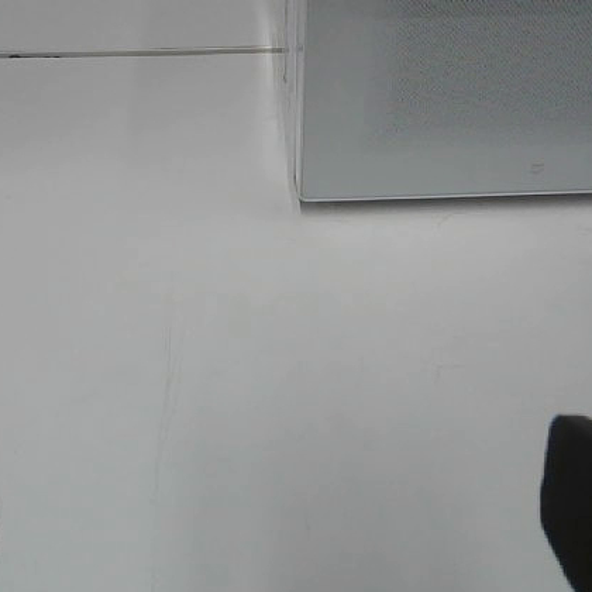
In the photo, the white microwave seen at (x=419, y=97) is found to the right of the gripper.
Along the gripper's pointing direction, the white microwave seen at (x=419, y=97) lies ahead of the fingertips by 366 mm.
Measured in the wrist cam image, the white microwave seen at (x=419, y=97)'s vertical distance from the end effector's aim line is 39 mm up.
